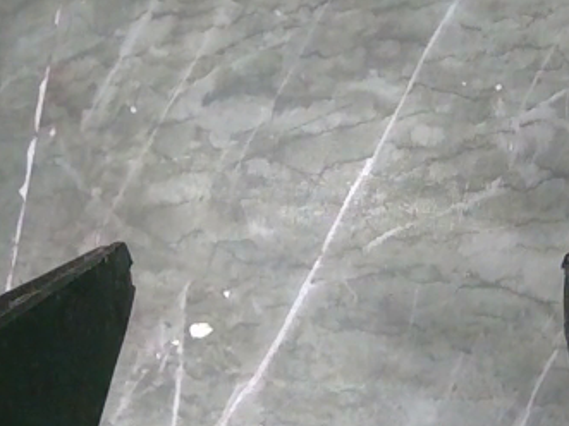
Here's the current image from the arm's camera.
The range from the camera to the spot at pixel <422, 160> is 22 cm.
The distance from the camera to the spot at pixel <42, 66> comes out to 29 cm.
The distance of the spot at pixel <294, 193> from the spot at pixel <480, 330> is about 7 cm.
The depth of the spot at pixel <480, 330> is 21 cm.
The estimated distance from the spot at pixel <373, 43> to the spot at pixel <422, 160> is 4 cm.
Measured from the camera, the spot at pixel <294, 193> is 24 cm away.
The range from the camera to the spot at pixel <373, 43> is 23 cm.
